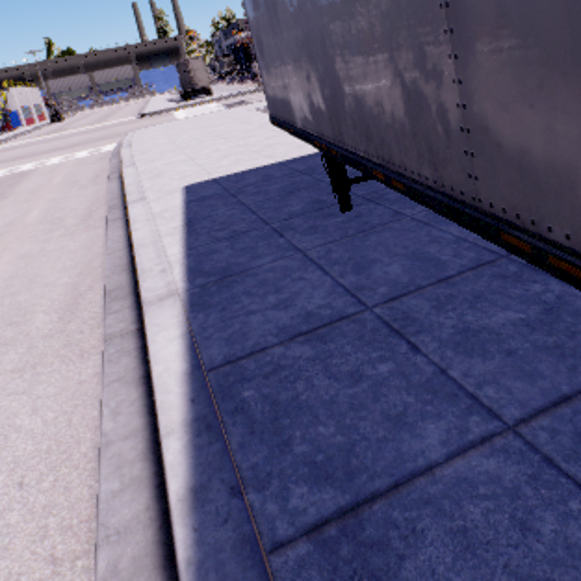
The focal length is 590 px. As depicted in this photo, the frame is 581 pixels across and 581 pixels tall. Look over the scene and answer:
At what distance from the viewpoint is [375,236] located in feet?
19.8

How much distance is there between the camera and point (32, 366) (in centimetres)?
595

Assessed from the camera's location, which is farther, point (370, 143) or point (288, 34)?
point (288, 34)

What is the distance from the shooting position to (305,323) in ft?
15.2

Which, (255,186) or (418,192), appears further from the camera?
(255,186)

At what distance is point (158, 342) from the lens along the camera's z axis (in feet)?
16.3

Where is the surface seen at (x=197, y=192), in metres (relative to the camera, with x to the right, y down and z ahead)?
(-1.56, -1.77, 10.47)

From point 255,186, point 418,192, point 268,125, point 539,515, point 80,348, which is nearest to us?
point 539,515

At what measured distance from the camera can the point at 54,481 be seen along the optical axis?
419 cm

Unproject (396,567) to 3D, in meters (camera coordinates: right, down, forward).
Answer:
(0.43, 1.02, 2.49)

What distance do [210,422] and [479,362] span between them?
62.7 inches

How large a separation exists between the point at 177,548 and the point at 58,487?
1.50 meters

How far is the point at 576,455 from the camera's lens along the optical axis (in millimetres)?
2683

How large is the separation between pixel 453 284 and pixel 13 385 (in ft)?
12.5

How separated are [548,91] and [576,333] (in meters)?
2.01

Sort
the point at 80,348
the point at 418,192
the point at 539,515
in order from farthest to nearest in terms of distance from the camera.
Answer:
the point at 80,348 → the point at 418,192 → the point at 539,515

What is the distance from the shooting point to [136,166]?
1567 cm

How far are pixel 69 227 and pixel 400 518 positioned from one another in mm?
10130

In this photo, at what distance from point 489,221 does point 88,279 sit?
6384 mm

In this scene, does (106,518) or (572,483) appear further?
(106,518)

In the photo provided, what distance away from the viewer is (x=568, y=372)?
321 centimetres

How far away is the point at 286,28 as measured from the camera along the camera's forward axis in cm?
628

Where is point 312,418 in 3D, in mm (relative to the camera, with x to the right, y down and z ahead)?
(151, 671, 3515)
